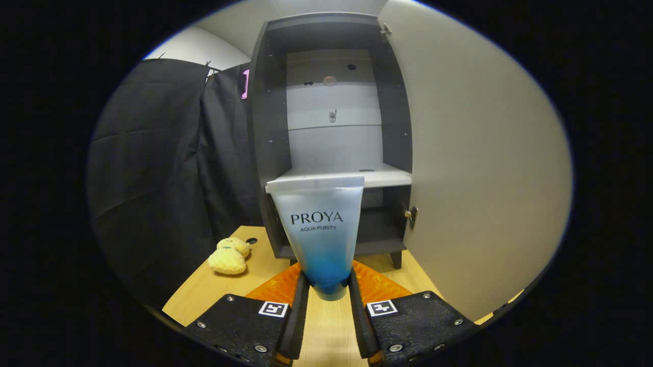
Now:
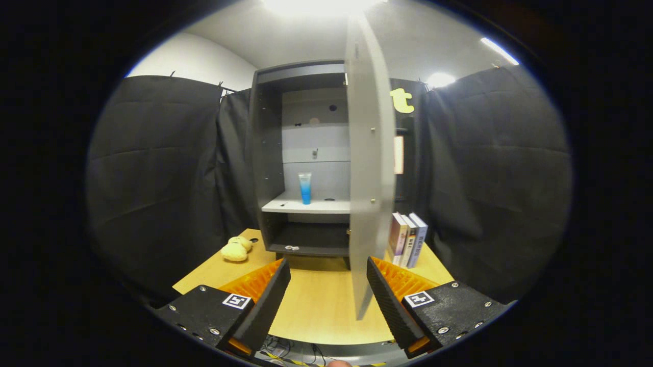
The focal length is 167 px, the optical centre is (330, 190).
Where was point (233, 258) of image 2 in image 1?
[227, 271]
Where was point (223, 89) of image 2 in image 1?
[210, 69]
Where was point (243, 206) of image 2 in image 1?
[234, 197]
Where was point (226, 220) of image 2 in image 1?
[214, 217]
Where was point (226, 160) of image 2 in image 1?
[211, 143]
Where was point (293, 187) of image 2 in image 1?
[305, 161]
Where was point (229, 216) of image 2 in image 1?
[217, 211]
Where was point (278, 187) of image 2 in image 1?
[285, 162]
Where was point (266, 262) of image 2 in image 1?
[277, 270]
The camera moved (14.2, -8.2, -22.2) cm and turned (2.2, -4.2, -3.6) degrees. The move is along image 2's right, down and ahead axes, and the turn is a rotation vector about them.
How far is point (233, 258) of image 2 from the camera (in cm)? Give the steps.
In image 1: (227, 271)
Lens distortion: too large to triangulate
Estimated depth ~ 63.1 cm
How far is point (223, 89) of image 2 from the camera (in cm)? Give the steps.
In image 1: (210, 69)
Lens distortion: too large to triangulate
Estimated depth ~ 96.2 cm
